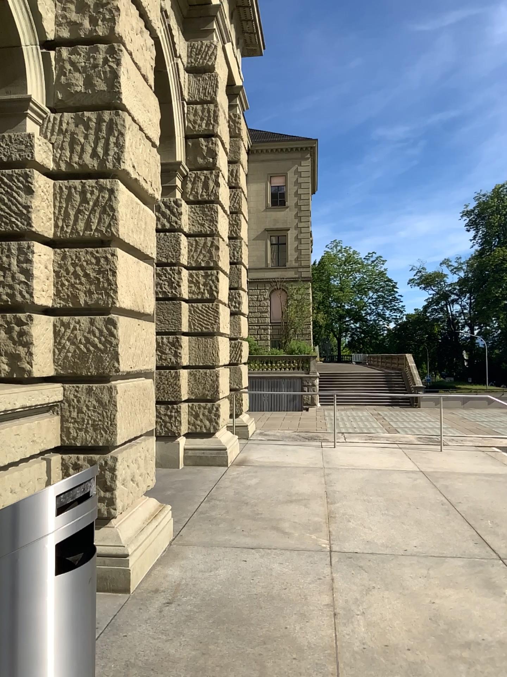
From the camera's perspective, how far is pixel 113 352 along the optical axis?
421cm

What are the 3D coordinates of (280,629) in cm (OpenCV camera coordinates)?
(16, 177, 334)

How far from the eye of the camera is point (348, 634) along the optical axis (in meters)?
3.28

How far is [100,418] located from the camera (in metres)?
4.10

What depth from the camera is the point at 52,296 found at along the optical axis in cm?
412

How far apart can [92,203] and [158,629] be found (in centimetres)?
293

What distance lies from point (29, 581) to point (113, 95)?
361cm

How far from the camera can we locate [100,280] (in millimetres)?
4168

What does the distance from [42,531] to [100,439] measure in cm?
245

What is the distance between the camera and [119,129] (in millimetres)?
4215

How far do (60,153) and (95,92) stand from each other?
0.53 metres

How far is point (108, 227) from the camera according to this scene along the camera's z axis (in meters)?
4.20

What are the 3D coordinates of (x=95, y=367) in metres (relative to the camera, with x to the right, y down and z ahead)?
(-1.17, 0.27, 4.17)

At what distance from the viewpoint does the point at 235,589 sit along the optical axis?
3828 mm

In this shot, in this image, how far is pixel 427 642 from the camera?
3.19 meters

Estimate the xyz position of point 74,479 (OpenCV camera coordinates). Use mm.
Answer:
(-699, 577, 2201)
